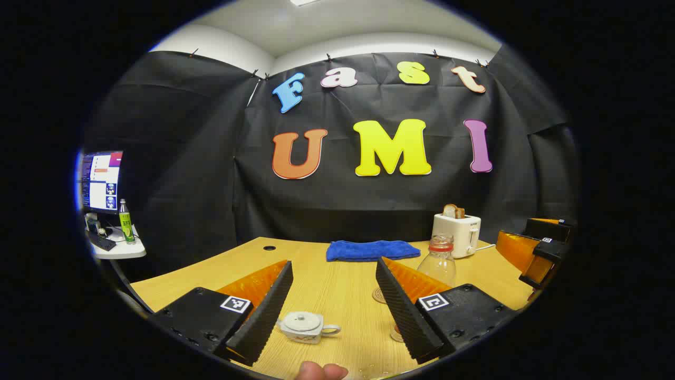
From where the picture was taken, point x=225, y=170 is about 83.7 centimeters away.
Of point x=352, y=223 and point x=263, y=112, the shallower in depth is point x=352, y=223.
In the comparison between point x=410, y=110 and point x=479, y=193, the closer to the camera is point x=479, y=193.
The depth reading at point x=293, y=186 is 80.8 centimeters.
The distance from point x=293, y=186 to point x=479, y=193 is 91.3 centimeters.
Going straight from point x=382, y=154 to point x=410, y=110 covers 31.9 centimeters.
